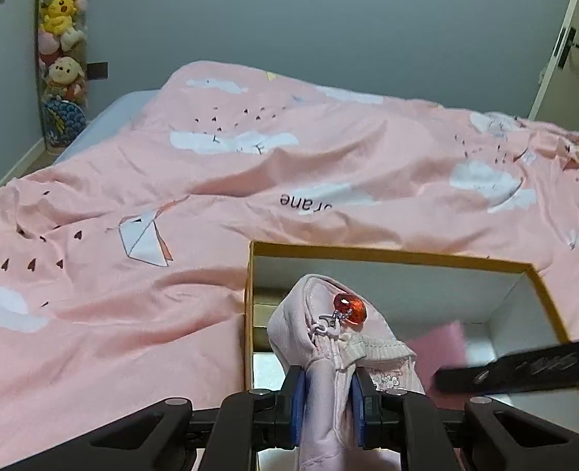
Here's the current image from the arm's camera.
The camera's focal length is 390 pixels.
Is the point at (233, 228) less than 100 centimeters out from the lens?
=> yep
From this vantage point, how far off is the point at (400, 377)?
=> around 15.3 centimeters
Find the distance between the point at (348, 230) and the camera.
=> around 50.2 centimeters
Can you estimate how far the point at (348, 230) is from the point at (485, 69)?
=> around 180.4 centimeters
